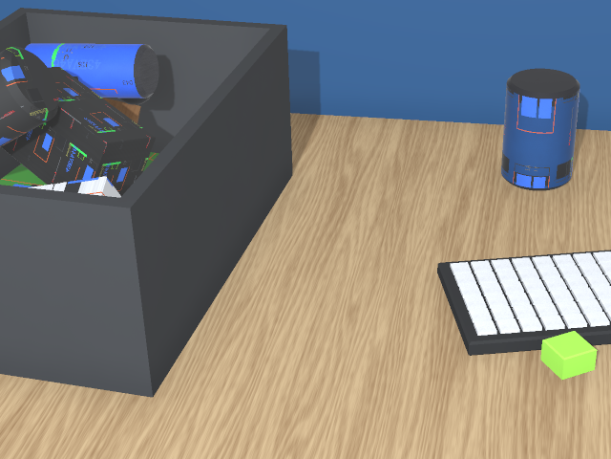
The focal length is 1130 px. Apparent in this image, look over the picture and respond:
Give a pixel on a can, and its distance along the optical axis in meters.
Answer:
[539, 128], 1.138 meters

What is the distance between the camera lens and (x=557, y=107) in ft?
3.698

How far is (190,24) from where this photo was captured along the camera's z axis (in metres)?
1.156

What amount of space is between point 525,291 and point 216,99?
1.040ft

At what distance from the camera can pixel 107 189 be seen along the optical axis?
0.955 m

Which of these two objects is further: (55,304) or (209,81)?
(209,81)

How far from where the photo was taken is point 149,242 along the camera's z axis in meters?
0.850

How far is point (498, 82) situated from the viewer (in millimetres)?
1300

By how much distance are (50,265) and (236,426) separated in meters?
0.187

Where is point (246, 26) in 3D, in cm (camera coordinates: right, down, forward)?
(-6.0, -20.6, 114.2)

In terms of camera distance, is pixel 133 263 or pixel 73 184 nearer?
pixel 133 263

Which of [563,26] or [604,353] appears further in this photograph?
[563,26]

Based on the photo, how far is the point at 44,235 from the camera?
2.762 ft

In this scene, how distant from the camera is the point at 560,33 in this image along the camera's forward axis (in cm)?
125.7

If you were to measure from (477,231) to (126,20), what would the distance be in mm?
424

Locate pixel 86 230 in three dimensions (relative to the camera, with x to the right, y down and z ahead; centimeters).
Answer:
(-16.1, 0.1, 82.9)

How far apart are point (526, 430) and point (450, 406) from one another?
62 mm

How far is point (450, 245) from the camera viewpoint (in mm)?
1085
